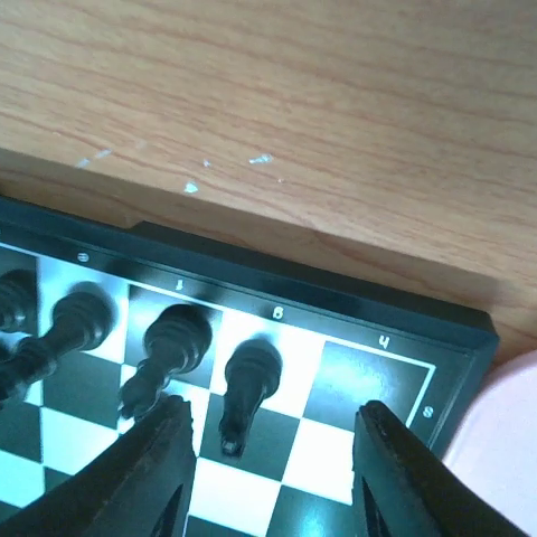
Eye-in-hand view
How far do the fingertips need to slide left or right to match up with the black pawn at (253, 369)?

Left by 7 mm.

